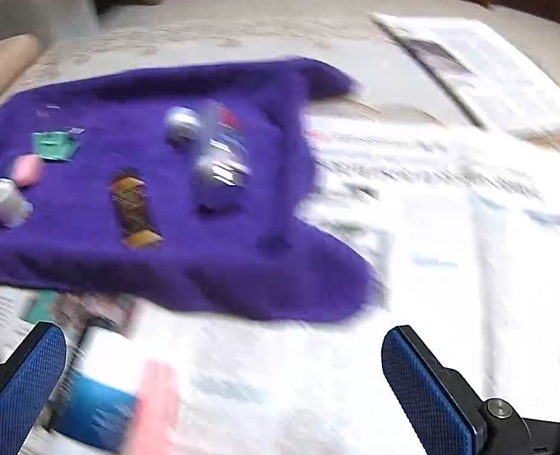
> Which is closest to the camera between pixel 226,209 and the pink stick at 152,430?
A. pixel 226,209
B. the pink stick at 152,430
B. the pink stick at 152,430
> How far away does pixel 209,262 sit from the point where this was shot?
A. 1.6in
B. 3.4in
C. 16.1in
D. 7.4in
D. 7.4in
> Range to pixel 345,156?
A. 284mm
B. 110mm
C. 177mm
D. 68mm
A. 284mm
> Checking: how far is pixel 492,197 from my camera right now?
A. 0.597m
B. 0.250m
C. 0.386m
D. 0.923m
B. 0.250m
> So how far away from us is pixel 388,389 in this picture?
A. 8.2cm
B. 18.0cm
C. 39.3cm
B. 18.0cm
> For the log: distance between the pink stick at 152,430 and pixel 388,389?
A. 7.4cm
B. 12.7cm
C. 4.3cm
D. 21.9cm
B. 12.7cm
